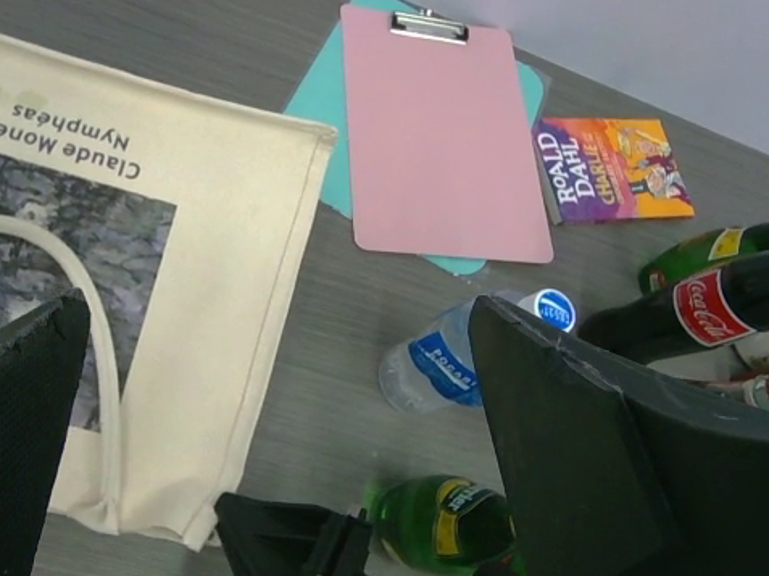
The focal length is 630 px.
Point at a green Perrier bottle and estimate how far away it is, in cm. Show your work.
Location: (444, 525)
Endpoints: (441, 476), (441, 573)
Span in pixels = 573 - 476 = 97 px
Physical span ≈ 6.2 cm
Depth = focal length * physical span / span in pixels = 630 * 6.2 / 97 = 40.3 cm
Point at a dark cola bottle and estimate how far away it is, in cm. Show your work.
Location: (734, 302)
Endpoints: (691, 277), (713, 347)
Span in pixels = sqrt((713 - 691)^2 + (347 - 277)^2) = 73 px
Physical span ≈ 5.9 cm
Depth = focal length * physical span / span in pixels = 630 * 5.9 / 73 = 50.9 cm
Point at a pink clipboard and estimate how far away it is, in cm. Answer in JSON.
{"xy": [447, 183], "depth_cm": 66.0}
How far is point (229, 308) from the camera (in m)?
0.452
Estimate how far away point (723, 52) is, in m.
0.723
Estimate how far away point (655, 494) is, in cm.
7.8
